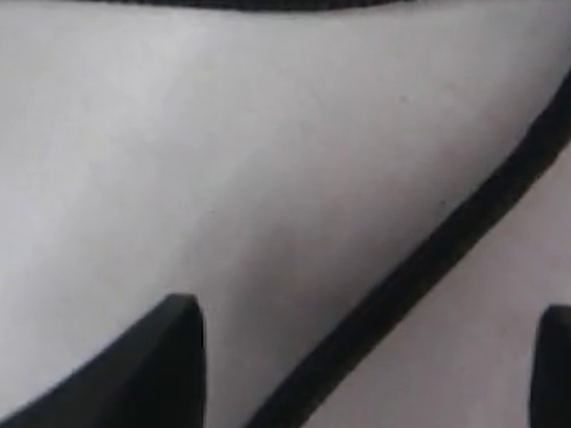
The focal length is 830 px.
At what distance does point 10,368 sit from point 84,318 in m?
0.015

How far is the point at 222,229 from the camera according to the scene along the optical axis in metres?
0.143

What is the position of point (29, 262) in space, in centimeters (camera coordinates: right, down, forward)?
(-4.3, 0.8, 14.6)

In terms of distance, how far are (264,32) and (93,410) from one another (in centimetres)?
7.3

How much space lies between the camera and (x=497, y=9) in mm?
135

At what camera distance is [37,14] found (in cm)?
14.0

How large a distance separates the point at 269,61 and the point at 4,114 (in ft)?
0.149

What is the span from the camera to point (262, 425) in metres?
0.146

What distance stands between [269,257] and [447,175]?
0.034 m

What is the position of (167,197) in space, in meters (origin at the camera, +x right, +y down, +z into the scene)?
(-0.020, -0.003, 0.143)

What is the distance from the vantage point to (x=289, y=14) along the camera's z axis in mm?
138

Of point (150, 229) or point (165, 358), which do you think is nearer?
point (165, 358)

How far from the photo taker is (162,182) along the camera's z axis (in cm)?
14.3

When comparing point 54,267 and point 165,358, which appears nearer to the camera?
point 165,358

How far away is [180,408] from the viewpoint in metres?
0.092

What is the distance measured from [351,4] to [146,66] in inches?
1.42

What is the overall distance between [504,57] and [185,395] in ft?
0.259

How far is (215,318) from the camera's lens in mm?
112

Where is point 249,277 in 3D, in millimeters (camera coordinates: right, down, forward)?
(-6, 11, 144)

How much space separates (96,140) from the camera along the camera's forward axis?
142mm

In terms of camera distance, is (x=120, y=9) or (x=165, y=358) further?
(x=120, y=9)
